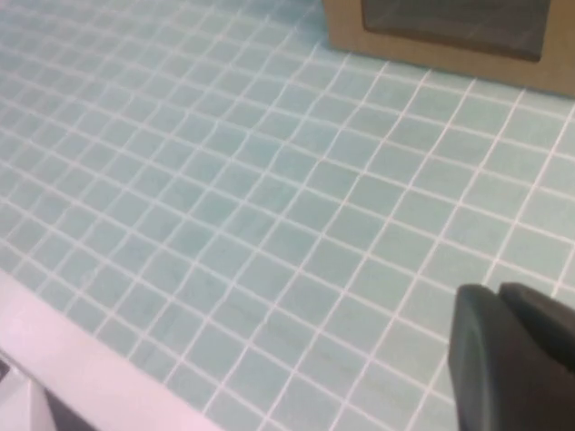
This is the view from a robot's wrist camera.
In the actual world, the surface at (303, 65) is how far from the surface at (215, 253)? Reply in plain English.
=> Estimated: 26.2 centimetres.
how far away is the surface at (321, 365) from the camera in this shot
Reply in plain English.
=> The depth is 43.2 centimetres.
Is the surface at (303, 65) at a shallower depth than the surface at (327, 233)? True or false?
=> false
